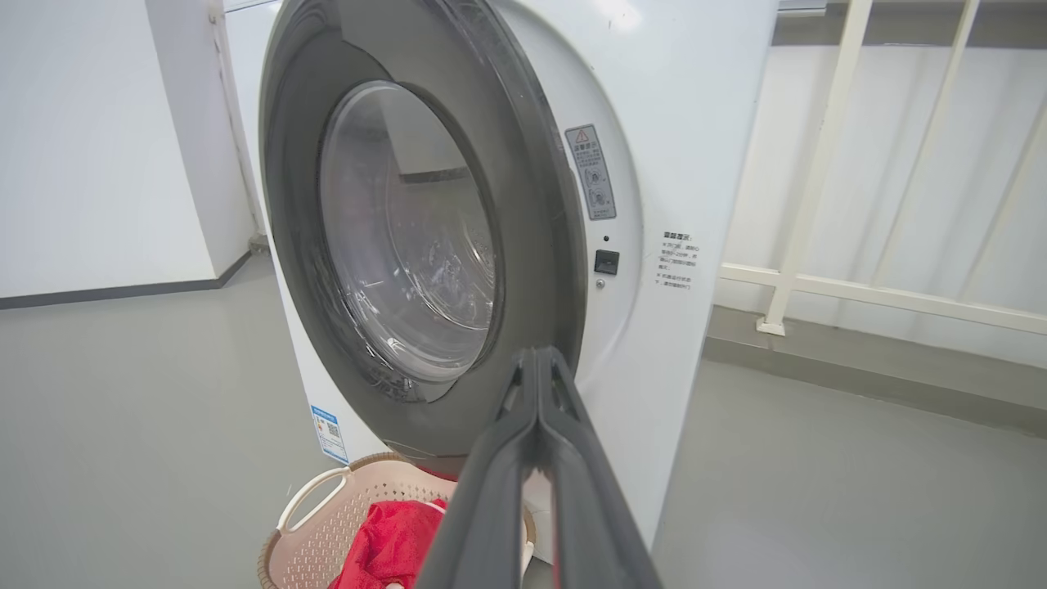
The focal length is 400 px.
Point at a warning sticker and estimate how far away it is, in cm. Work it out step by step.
Position in the image: (583, 144)
Edge pixels: (577, 127), (606, 218)
Apparent size = √((606 − 577)² + (218 − 127)²) = 96 px
Real size ≈ 8.2 cm
Distance from the camera = focal length × real size ÷ apparent size = 400 × 8.2 ÷ 96 = 34.2 cm
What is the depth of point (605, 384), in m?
0.40
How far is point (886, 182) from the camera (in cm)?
91.5
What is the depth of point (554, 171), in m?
0.24
